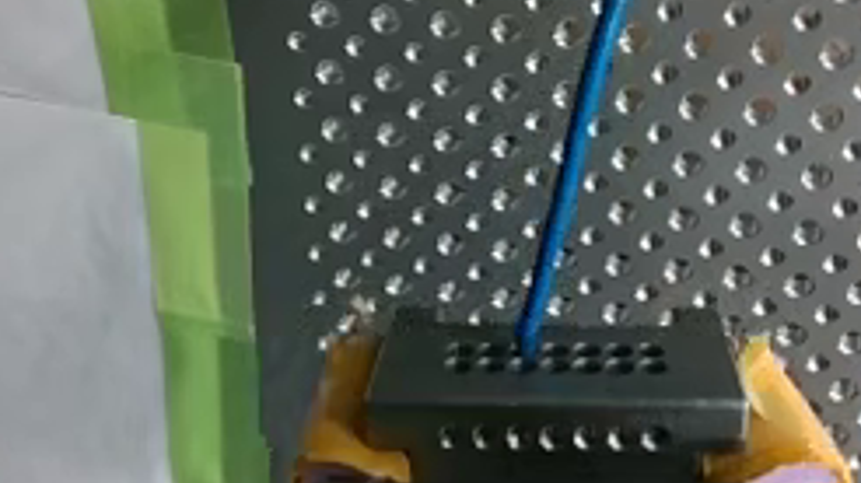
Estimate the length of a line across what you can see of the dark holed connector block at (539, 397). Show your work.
Actual size: about 4.1 cm
Endpoints: (369, 396), (743, 400)
Size in the image = sqrt((743 - 369)^2 + (400 - 396)^2) = 374 px
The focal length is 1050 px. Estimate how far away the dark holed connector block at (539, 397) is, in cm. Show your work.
Distance from the camera = focal length * actual size / size in the image = 1050 * 4.1 / 374 = 11.5 cm
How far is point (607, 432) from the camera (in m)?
0.115
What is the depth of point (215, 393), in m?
0.426
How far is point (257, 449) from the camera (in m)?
0.437
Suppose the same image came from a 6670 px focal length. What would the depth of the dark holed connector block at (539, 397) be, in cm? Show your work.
Distance from the camera = focal length * actual size / size in the image = 6670 * 4.1 / 374 = 73.1 cm
